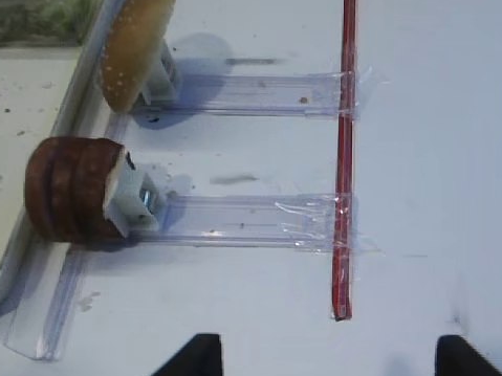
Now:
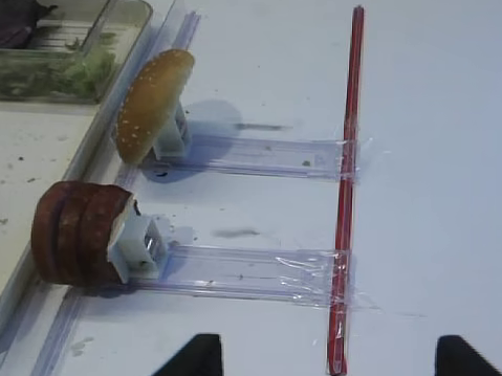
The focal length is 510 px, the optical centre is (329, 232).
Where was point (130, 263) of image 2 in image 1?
[129, 217]
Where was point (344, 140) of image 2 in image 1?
[341, 72]
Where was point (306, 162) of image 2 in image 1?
[303, 99]
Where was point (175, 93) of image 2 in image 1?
[158, 34]
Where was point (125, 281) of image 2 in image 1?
[125, 235]
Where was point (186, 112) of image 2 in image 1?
[172, 50]
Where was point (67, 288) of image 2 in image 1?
[68, 245]
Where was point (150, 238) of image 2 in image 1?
[146, 191]
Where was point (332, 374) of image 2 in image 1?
[337, 318]
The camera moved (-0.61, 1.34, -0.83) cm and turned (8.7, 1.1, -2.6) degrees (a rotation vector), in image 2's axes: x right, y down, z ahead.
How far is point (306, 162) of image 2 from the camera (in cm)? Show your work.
Same point in image 1: (303, 99)
Lens distortion: small
Without the rotation = (303, 99) rotated by (-8.7, -1.1, 2.6) degrees = (298, 178)
Shift in y = 178 - 162 = 16 px
Pixels from centre = 178 - 232 = -54 px
Depth = (focal length * move down - pixels from centre * move ahead) / shift = (510 * 1.34 - (-54) * (-0.83)) / 16 = (683.4 - 44.82) / 16 = 638.58 / 16 = 39.9 cm
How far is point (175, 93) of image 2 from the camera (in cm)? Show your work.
Same point in image 1: (158, 34)
Lens distortion: small
Without the rotation = (158, 34) rotated by (-8.7, -1.1, 2.6) degrees = (162, 110)
Shift in y = 110 - 93 = 17 px
Pixels from centre = 110 - 232 = -122 px
Depth = (focal length * move down - pixels from centre * move ahead) / shift = (510 * 1.34 - (-122) * (-0.83)) / 17 = (683.4 - 101.26) / 17 = 582.14 / 17 = 34.2 cm
